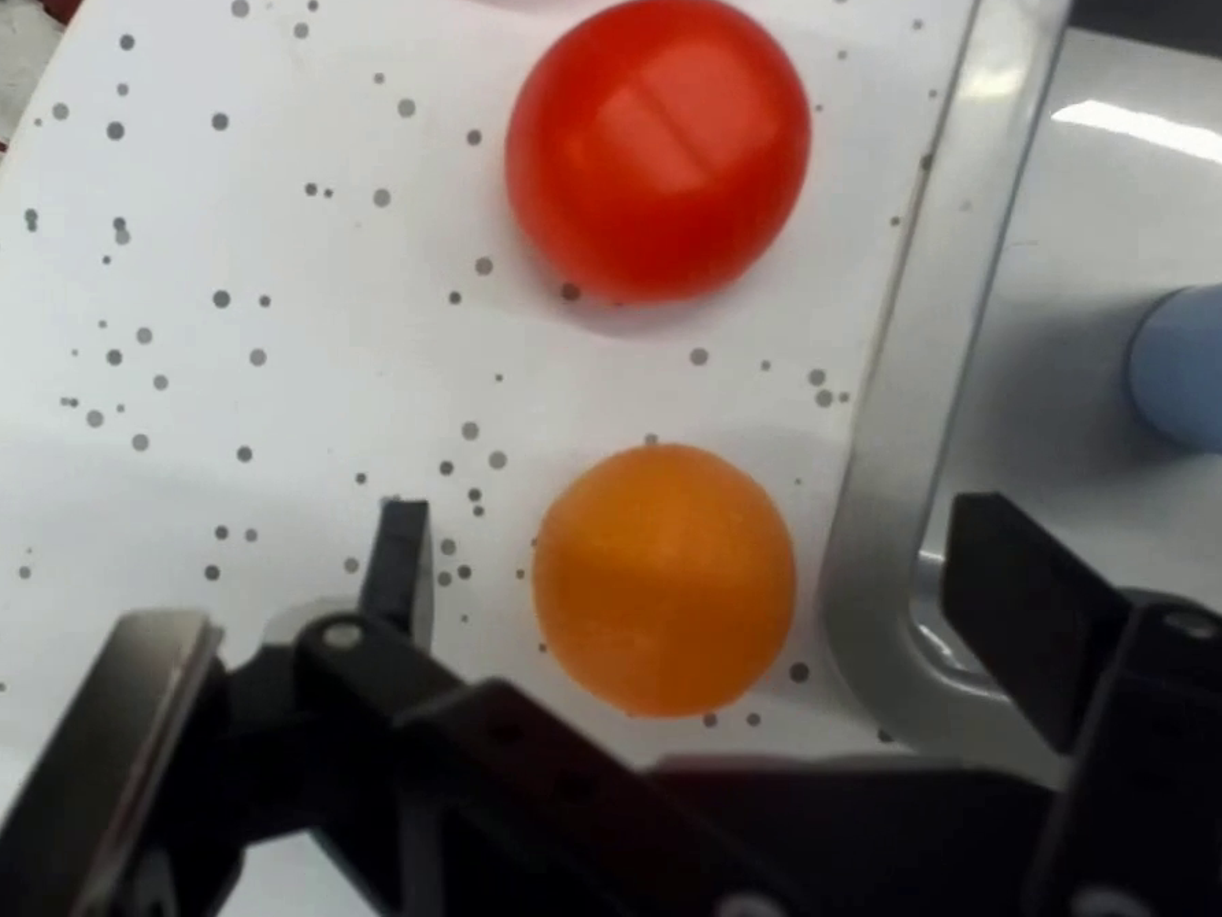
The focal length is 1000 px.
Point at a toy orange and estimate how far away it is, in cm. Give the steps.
Position in the image: (662, 572)
Edges: (663, 446), (663, 716)
Apparent size = 716 - 446 = 270 px
Physical size ≈ 4.0 cm
Distance = focal length · physical size / apparent size = 1000 · 4.0 / 270 = 14.8 cm
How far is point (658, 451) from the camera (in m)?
0.16
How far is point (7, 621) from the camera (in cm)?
19.8
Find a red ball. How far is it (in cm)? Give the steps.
Position in the image: (662, 113)
Edges: (506, 148), (810, 148)
Apparent size = 810 - 506 = 304 px
Physical size ≈ 4.6 cm
Distance = focal length · physical size / apparent size = 1000 · 4.6 / 304 = 15.1 cm
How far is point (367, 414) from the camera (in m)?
0.19
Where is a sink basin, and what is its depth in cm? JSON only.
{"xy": [1210, 172], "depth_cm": 22.7}
